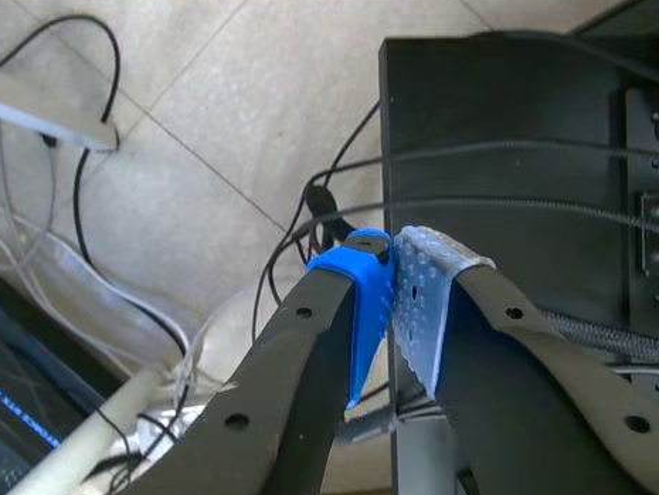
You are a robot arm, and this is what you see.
Comparing how far the tiled floor @ x=175, y=105 and point x=408, y=382 are from the camera, the nearer is point x=408, y=382.
The direct distance between the tiled floor @ x=175, y=105 and point x=101, y=243 works out to 0.234 meters.
The direct distance between point x=408, y=382 and point x=60, y=151 works out to 0.683 meters.
From the lens, point x=381, y=56 is about 0.362 meters away.
